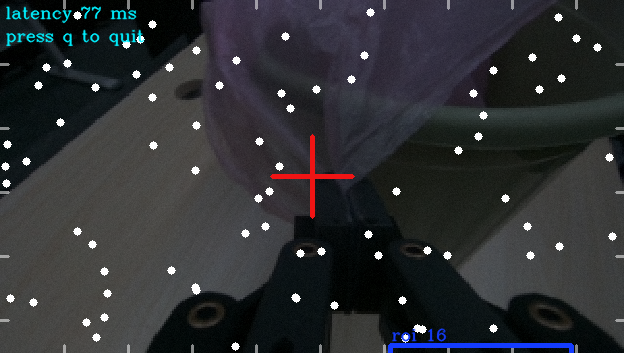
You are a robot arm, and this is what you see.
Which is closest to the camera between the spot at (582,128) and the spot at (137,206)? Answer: spot at (582,128)
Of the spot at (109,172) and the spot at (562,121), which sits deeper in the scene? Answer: spot at (109,172)
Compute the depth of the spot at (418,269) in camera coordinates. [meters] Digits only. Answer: 0.063
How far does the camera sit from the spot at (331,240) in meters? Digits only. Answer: 0.079
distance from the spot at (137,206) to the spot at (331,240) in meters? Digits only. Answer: 0.308
